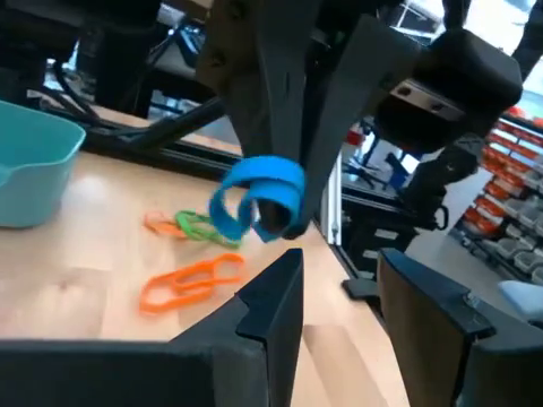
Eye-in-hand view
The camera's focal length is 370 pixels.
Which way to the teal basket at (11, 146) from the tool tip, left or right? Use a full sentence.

With the gripper as reference, the teal basket at (11, 146) sits to the left.

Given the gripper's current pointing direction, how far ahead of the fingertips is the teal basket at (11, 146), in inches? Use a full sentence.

The forward offset of the teal basket at (11, 146) from the gripper's fingertips along the tool axis is 8 in.

